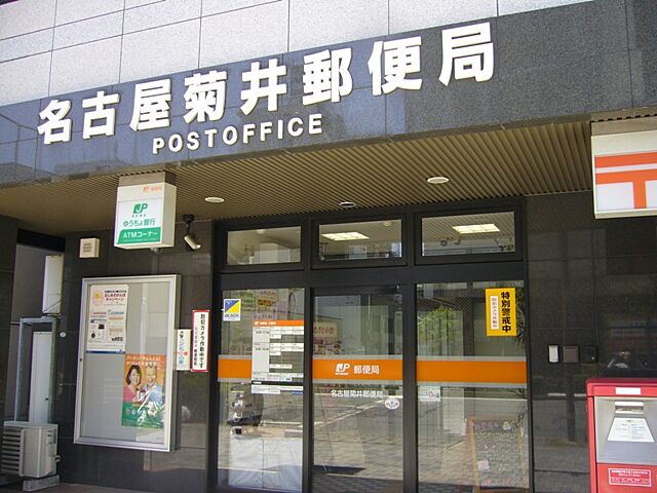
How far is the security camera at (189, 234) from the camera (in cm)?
660.2
